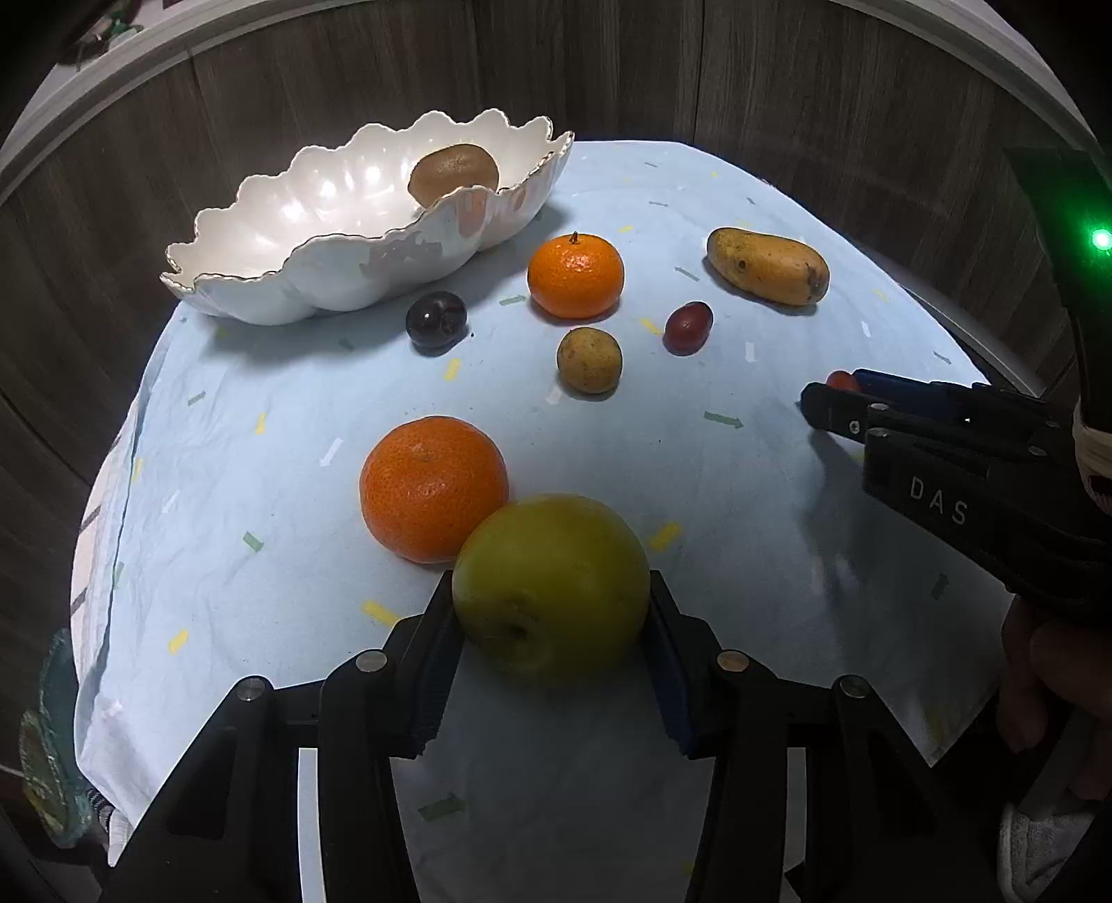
**Question:** Looking at this photo directly, which side of the picture is the white scalloped bowl at (x=349, y=217) on, left or right?
[A] left
[B] right
**Answer:** A

**Question:** Shove the green apple toward the small tan fruit at (x=773, y=267): does it go right or left in this picture?
[A] left
[B] right
**Answer:** B

**Question:** Suppose someone at the camera is told the green apple is leftward of the small tan fruit at (x=773, y=267). Were they told the truth?
[A] yes
[B] no
**Answer:** A

**Question:** If a point cloud filter discards everything beyond a cutoff distance, which of the small tan fruit at (x=773, y=267) or the green apple could survive while the other is cut?
[A] the small tan fruit
[B] the green apple
**Answer:** B

**Question:** Hit the light blue cloth at (x=244, y=547) sideways toward the nearest side edge of the frame. Which way is that, left or right?
[A] left
[B] right
**Answer:** A

